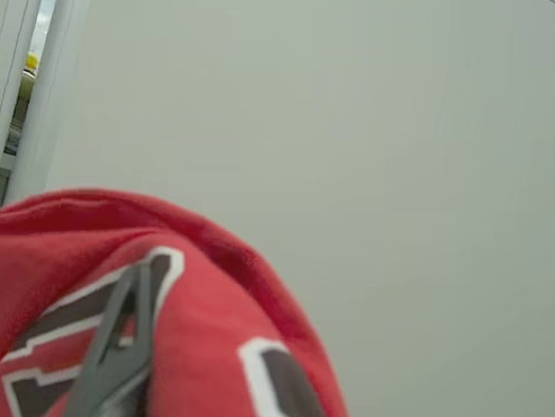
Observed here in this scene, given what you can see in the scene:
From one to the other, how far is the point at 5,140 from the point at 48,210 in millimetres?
460

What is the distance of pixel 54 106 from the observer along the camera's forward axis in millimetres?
533

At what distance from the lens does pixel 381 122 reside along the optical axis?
0.775 meters

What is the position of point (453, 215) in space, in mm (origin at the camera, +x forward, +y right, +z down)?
(863, 248, 13)

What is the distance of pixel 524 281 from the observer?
3.180ft

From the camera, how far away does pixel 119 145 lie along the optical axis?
57.1cm

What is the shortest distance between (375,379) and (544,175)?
1.473 ft

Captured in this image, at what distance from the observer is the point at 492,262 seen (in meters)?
0.920

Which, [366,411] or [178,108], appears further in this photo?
[366,411]

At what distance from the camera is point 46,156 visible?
529 millimetres

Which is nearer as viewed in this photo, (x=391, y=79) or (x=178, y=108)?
(x=178, y=108)

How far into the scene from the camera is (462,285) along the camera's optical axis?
0.883 metres

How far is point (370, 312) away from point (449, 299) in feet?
0.505

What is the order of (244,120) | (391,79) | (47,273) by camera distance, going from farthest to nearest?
1. (391,79)
2. (244,120)
3. (47,273)

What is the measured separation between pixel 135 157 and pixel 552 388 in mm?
857

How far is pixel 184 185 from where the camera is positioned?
0.613m

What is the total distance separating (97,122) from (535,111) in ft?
2.328

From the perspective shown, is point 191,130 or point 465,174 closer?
point 191,130

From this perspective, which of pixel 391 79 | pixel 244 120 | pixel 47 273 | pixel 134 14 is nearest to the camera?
pixel 47 273

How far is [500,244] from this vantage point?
3.050ft

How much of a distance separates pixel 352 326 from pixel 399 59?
35.8 cm

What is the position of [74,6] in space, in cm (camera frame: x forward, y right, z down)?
(53.9, -20.1, -20.3)

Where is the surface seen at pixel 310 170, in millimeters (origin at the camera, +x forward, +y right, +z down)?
(711, 37, -46)
